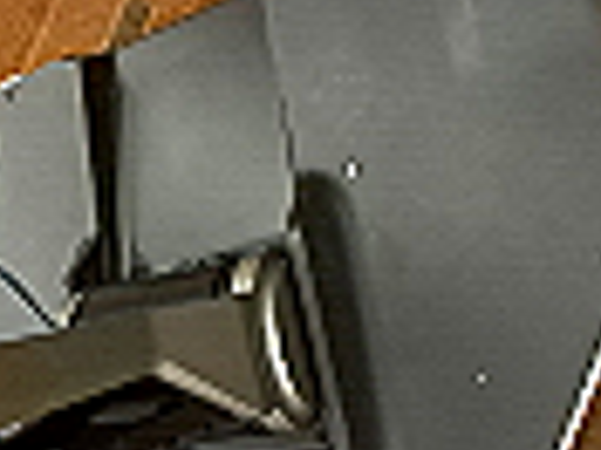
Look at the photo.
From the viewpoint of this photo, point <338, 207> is 444 mm away.
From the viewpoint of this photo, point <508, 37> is 431 mm away.
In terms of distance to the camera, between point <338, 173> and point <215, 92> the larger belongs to point <215, 92>.
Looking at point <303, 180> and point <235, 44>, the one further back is point <235, 44>.
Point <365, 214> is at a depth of 440 mm.
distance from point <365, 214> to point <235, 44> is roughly 220 mm
